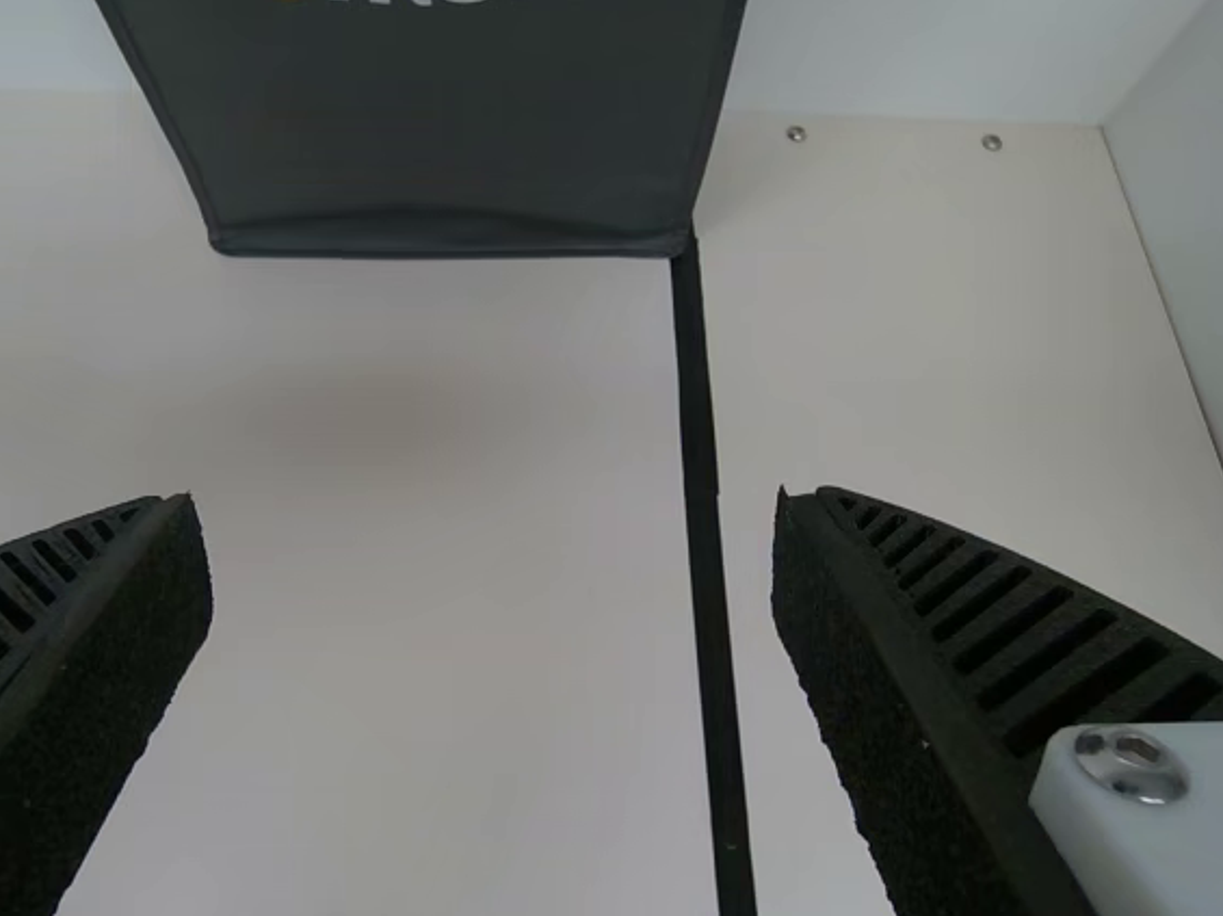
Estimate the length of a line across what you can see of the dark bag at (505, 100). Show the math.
Actual size ≈ 29.0 cm
Opposite edges: (148, 100), (721, 100)
Apparent size = 721 - 148 = 573 px
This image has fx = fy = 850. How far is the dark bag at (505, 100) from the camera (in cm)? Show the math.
Distance = focal length · actual size / apparent size = 850 · 29.0 / 573 = 43.0 cm
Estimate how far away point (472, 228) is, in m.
0.510
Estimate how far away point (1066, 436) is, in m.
0.500
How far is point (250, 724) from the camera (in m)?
0.409
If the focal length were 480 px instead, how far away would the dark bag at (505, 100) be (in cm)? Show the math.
Distance = focal length · actual size / apparent size = 480 · 29.0 / 573 = 24.3 cm
